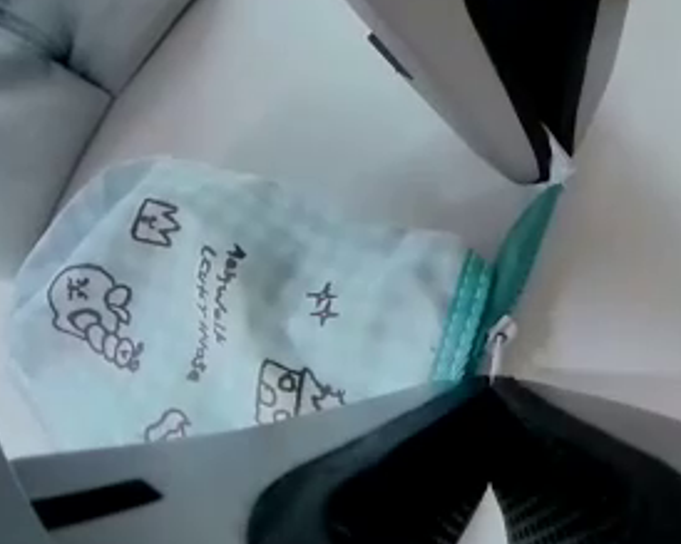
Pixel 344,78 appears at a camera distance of 181 mm.
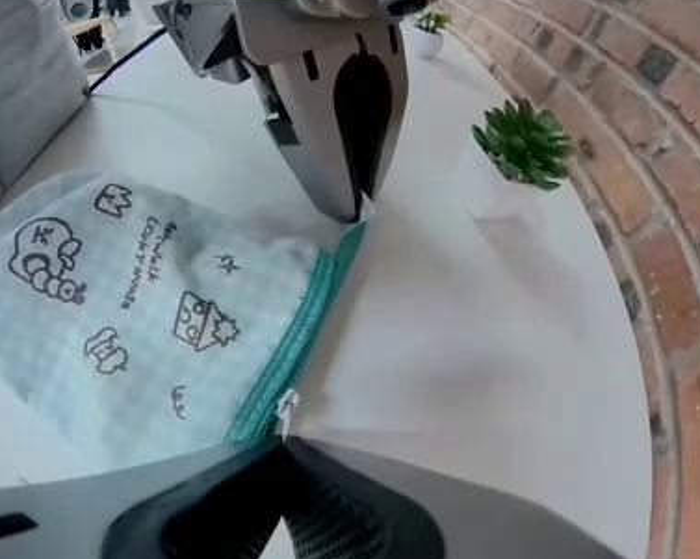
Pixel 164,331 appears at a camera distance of 93 mm.
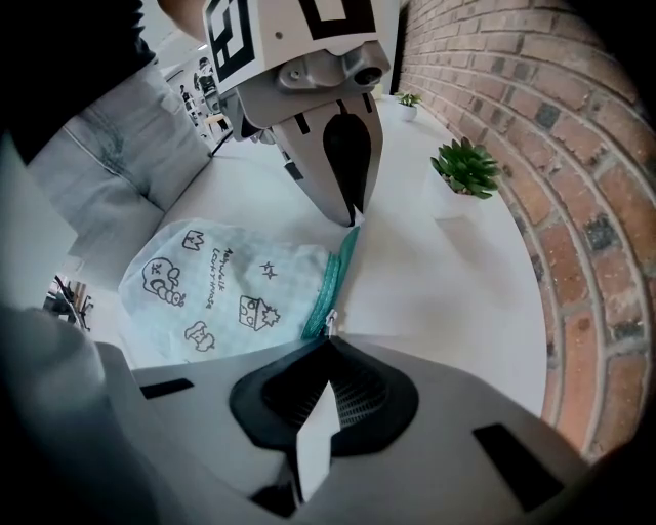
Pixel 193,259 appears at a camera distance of 86 mm.
